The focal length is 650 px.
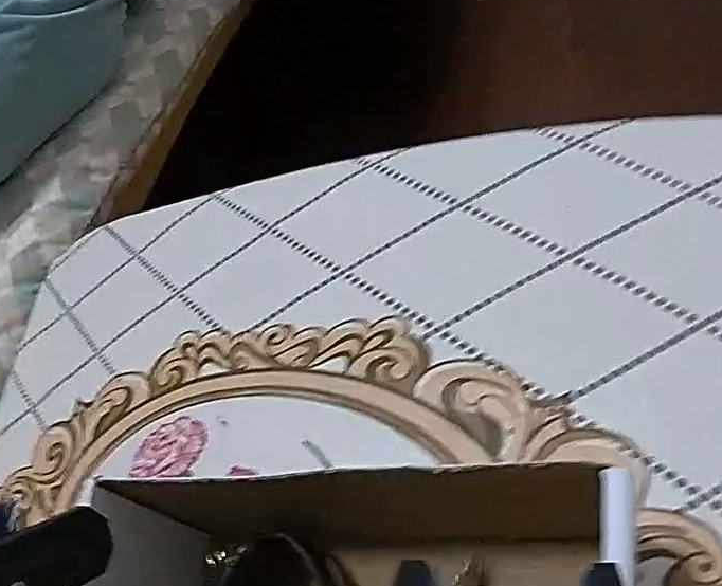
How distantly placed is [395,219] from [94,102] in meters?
0.409

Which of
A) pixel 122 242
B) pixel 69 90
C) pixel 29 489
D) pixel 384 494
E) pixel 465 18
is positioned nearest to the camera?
pixel 384 494

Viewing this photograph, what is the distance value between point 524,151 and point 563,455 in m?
0.156

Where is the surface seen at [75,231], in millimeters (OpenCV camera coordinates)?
(-238, -59, 505)

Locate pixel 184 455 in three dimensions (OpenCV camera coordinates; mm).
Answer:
(-85, 72, 295)

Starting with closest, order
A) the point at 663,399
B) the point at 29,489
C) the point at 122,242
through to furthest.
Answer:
the point at 663,399
the point at 29,489
the point at 122,242

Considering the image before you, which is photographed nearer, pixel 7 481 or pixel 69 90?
pixel 7 481

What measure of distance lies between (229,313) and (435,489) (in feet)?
0.618

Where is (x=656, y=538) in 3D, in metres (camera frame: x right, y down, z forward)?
(0.095, 0.079, 0.186)

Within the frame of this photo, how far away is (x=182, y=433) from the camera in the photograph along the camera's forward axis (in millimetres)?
302

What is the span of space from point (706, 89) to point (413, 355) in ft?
2.821

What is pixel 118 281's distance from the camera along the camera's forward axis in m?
0.396

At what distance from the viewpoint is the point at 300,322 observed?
30.5 centimetres

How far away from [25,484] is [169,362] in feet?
0.409

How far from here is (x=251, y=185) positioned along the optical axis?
0.383 meters

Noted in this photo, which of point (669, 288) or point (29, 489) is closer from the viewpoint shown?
point (669, 288)

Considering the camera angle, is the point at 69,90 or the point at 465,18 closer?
the point at 69,90

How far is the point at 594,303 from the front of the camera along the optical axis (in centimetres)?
24.5

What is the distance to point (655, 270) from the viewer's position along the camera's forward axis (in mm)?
241

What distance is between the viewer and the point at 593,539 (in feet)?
0.628

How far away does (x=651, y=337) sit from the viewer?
0.226m

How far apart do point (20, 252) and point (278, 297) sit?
0.284 m

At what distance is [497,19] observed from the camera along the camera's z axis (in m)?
1.171
